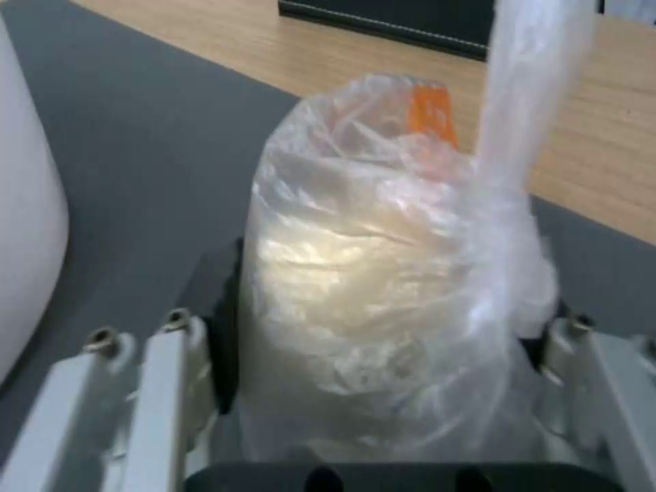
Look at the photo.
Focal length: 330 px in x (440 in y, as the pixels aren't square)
**Question:** How far back from the lens is the point at (359, 42)? Give it in cm.
**Answer:** 28.0 centimeters

**Question:** From the camera's point of view, which is nearer: the point at (161, 188) or the point at (57, 133)?
**Answer:** The point at (161, 188)

**Question:** Can you measure the point at (359, 42) to the point at (57, 133)? Give it in cm.
**Answer:** 22.1 centimeters

**Question:** dist the point at (37, 150) to the point at (115, 297)? Give it in cm.
**Answer:** 6.6 centimeters

**Question:** Estimate how far the point at (161, 188) lies from the point at (360, 61) in the physical scene. Give it in cm.
**Answer:** 17.0 centimeters

**Question:** What depth would a depth sensor at the camera report for the point at (37, 150)? Give it in cm.
**Answer:** 15.0 centimeters

**Question:** Work out how far the point at (115, 297) is from the camera's viewpoint. Give it in cm.
**Answer:** 13.8 centimeters

